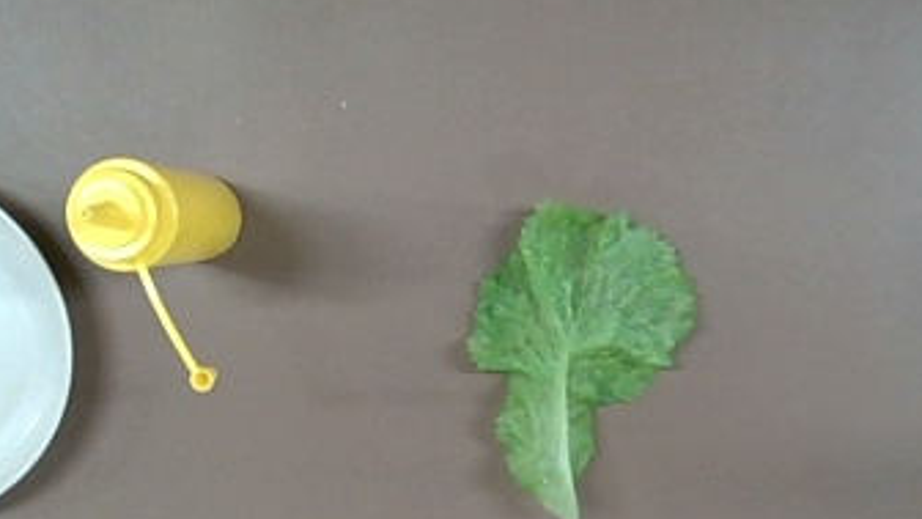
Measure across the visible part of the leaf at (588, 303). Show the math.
Actual size ≈ 14.3 cm
Edges: (502, 447), (637, 223)
Size in pixels = √((637 - 502)² + (447 - 223)²) = 262 px
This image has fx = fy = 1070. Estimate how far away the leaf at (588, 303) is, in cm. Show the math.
Depth = focal length · actual size / size in pixels = 1070 · 14.3 / 262 = 58.4 cm
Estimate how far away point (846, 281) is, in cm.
59.6
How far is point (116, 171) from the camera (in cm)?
44.3
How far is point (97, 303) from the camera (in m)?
0.596
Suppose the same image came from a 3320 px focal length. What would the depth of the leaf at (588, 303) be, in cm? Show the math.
Depth = focal length · actual size / size in pixels = 3320 · 14.3 / 262 = 181.2 cm
